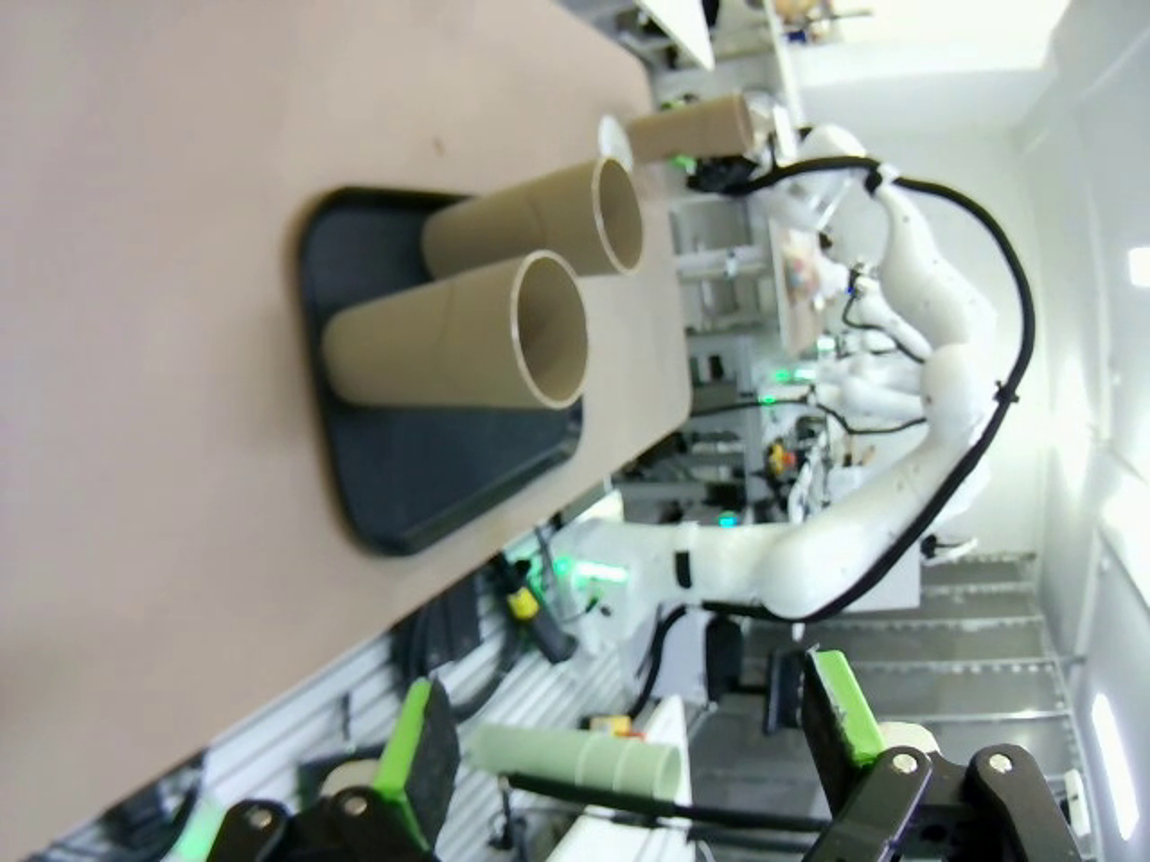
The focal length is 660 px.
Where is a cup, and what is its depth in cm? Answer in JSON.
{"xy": [489, 336], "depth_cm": 32.3}
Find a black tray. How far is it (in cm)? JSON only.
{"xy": [421, 471], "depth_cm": 48.7}
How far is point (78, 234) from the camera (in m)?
0.250
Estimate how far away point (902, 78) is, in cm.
311.0
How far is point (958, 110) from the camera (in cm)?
348.8
